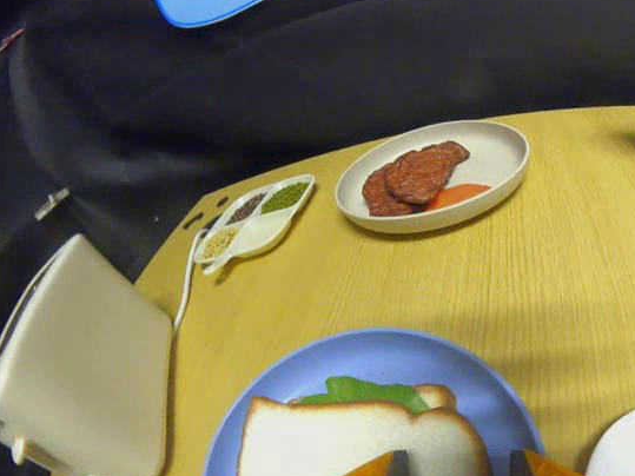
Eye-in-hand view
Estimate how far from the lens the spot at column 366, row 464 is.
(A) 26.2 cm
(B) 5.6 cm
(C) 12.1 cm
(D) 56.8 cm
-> (C) 12.1 cm
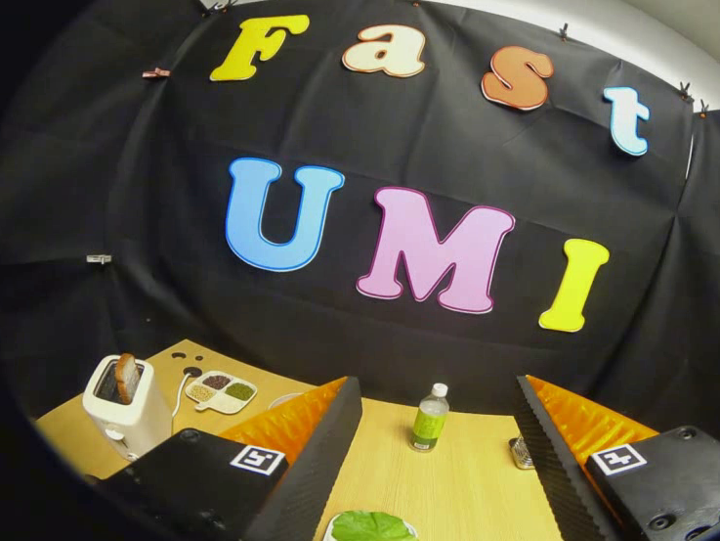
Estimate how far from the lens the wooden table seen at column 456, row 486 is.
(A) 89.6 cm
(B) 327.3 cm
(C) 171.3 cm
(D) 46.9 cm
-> (D) 46.9 cm
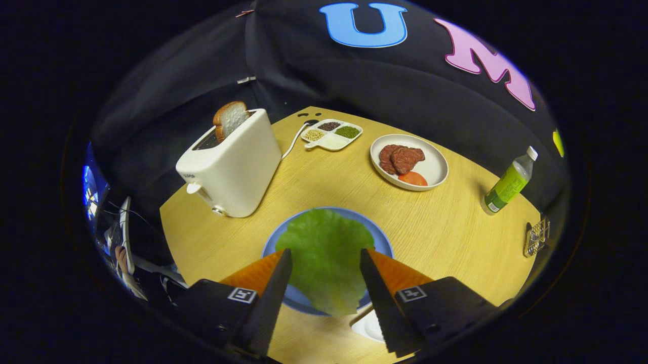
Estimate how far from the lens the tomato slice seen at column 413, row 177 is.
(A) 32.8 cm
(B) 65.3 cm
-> (A) 32.8 cm
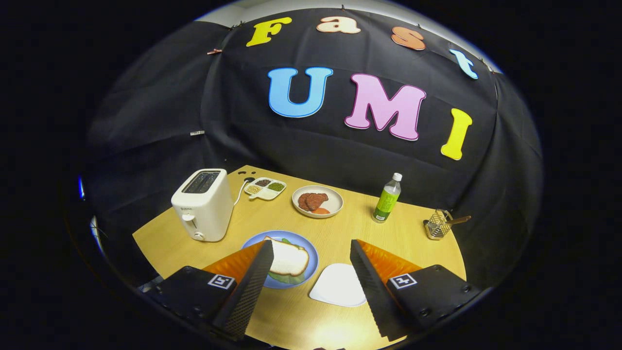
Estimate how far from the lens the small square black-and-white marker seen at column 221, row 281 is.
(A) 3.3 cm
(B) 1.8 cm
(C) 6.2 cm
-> (C) 6.2 cm
